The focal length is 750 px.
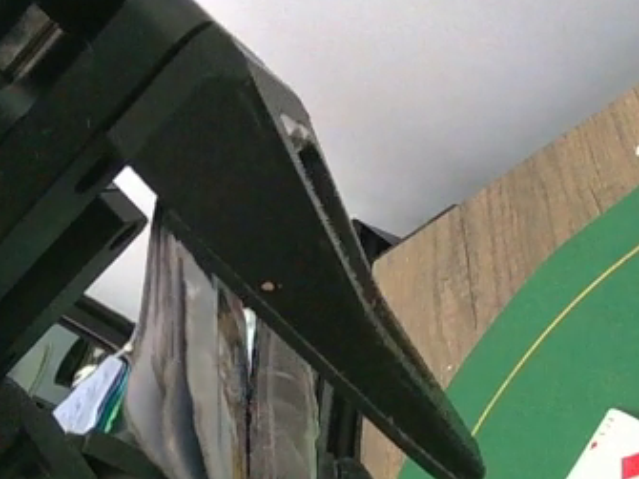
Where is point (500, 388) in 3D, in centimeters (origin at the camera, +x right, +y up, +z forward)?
(9.1, -7.5, 38.3)

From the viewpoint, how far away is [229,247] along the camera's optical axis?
9.0 cm

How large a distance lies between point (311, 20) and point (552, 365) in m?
0.282

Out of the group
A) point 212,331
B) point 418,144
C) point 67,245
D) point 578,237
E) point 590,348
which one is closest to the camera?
point 212,331

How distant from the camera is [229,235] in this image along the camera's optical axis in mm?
90

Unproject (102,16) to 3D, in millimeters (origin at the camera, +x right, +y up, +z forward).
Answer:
(-29, 30, 97)

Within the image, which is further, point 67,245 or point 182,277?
point 67,245

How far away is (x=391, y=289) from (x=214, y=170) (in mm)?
439

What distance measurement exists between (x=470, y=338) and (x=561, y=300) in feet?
0.200

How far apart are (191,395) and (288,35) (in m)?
0.471

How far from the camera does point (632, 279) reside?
35.8cm

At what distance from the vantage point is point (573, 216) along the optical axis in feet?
1.369

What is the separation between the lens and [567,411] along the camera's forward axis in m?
0.344

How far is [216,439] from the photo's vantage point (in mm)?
77

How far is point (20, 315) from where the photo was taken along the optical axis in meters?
0.143

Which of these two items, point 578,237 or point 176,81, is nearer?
point 176,81

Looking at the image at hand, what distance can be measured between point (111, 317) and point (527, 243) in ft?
1.548

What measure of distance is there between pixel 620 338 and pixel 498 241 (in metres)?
0.124

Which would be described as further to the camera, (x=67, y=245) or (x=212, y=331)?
(x=67, y=245)

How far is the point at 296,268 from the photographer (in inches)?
3.59

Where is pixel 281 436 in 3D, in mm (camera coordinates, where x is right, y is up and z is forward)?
(-4, -22, 83)

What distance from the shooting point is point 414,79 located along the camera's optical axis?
53.4 centimetres

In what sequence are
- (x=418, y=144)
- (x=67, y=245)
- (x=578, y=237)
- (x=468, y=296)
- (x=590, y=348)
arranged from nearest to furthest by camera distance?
(x=67, y=245) < (x=590, y=348) < (x=578, y=237) < (x=468, y=296) < (x=418, y=144)
